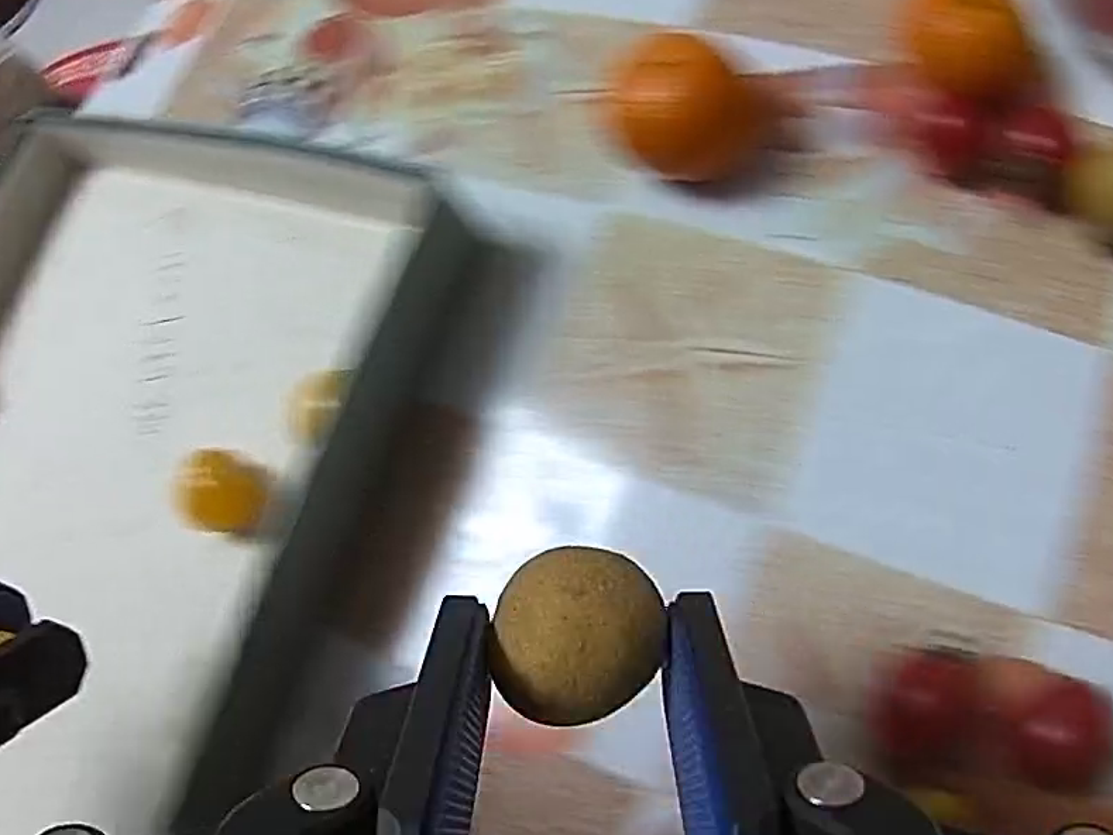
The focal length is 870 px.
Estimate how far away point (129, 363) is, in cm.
25.7
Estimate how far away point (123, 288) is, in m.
0.270
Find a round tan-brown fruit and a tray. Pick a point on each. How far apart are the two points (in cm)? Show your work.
Round tan-brown fruit: at (572, 636), depth ~ 11.0 cm
Tray: at (199, 288), depth ~ 25.7 cm
Difference in the image plane ~ 13.6 cm
Depth difference = 25.7 - 11.0 = 14.7 cm
Straight-line distance = sqrt(difference in the image plane**2 + depth difference**2) = sqrt(13.6**2 + 14.7**2) = 20.0 cm
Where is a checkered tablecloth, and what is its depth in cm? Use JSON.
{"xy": [876, 357], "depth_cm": 19.1}
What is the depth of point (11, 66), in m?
0.492
